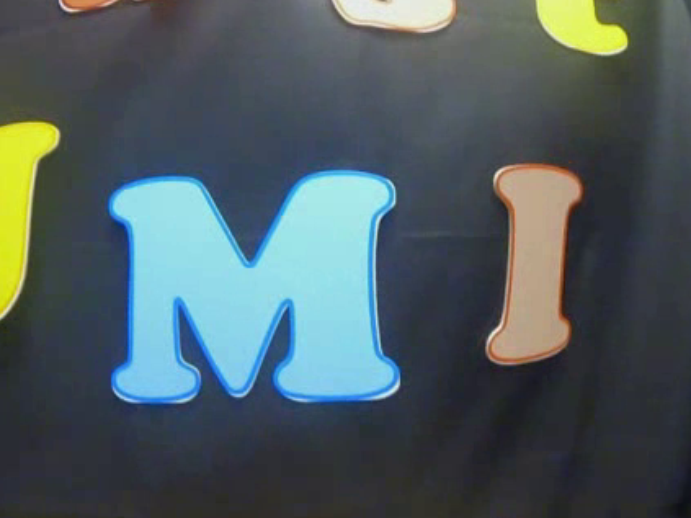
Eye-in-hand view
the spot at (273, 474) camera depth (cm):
63.4
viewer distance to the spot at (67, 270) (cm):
58.4
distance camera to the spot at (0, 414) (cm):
55.7
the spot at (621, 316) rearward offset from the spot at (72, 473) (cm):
20.6
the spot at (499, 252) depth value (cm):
71.4
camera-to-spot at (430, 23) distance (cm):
69.2
